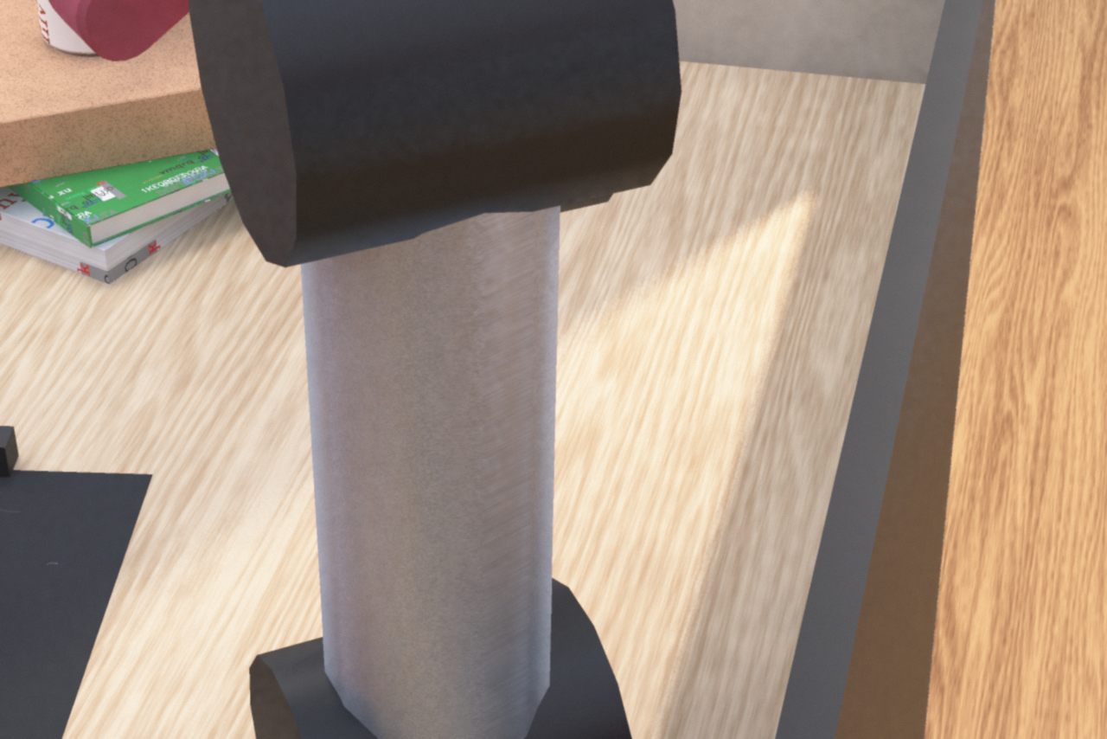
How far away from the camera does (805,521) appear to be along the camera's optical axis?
1.142 metres

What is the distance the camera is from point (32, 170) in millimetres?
1339

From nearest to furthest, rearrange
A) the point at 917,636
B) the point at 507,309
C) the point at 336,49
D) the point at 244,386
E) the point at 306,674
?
the point at 336,49, the point at 507,309, the point at 306,674, the point at 244,386, the point at 917,636

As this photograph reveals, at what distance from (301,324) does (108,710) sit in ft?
1.001

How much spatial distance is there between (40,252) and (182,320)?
107 mm

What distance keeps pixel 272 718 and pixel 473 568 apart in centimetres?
13.3

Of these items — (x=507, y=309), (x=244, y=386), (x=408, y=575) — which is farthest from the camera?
(x=244, y=386)

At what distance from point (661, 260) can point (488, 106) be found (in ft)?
2.257

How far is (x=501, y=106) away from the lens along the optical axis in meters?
0.653

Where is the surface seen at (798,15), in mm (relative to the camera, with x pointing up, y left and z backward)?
(218, -151, -1496)

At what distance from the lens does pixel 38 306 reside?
1.306 metres

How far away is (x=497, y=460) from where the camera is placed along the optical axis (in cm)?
74.8

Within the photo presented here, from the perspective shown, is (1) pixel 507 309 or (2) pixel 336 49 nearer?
(2) pixel 336 49

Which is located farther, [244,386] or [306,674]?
[244,386]

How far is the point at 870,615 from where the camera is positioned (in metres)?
0.952

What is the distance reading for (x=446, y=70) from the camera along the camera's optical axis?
64.4 centimetres

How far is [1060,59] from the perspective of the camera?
3.164 metres

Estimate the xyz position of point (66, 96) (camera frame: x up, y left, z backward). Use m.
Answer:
(0.151, 0.270, -1.341)

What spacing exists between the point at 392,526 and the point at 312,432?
41mm

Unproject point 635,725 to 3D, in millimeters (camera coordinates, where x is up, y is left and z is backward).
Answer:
(-151, -35, -1028)

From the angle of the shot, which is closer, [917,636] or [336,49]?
[336,49]

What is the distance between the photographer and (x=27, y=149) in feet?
4.368

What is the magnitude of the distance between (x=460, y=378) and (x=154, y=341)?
1.918ft
